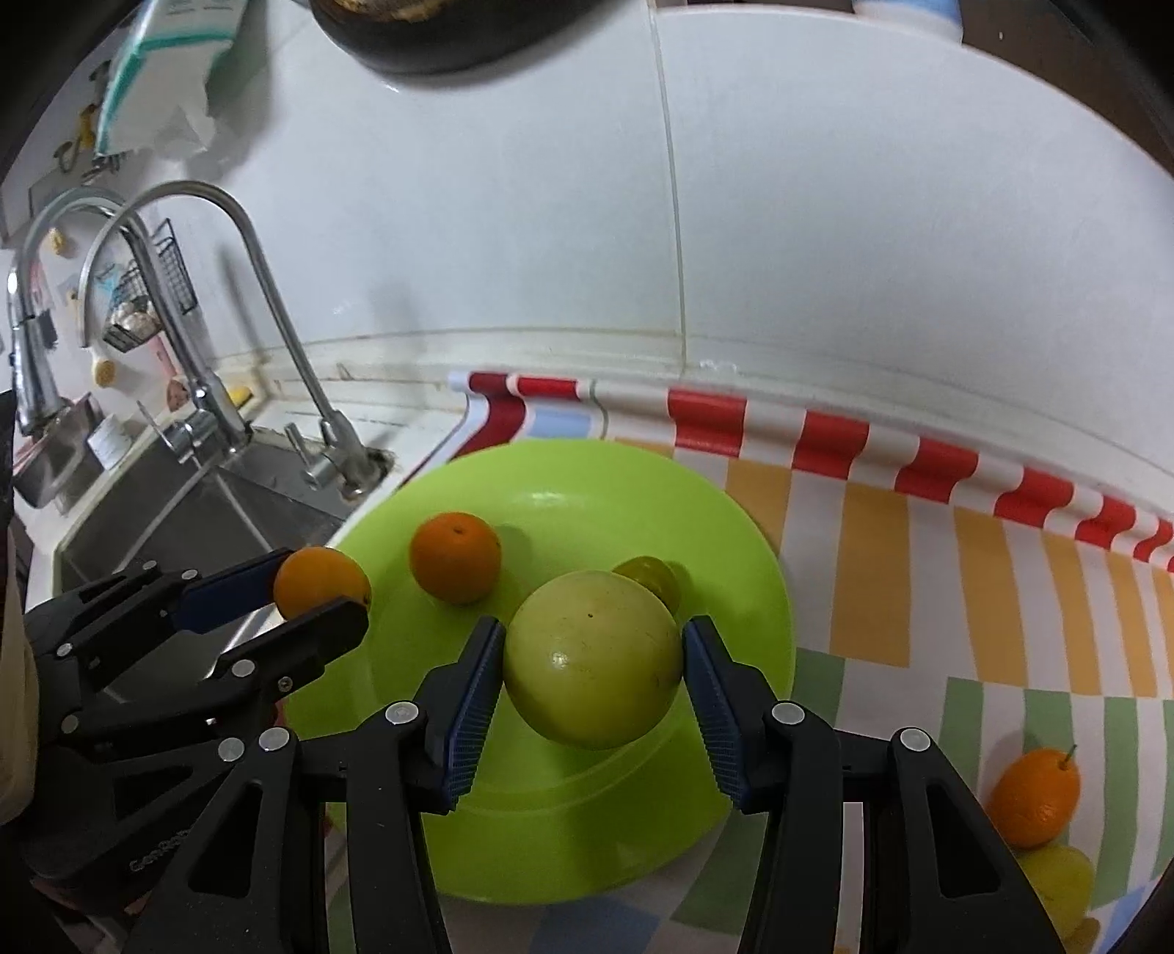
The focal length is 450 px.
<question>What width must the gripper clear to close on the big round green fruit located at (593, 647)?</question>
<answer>about 0.044 m</answer>
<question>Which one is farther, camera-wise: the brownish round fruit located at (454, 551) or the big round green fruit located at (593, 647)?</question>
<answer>the brownish round fruit</answer>
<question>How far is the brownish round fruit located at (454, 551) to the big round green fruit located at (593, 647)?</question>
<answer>about 0.097 m</answer>
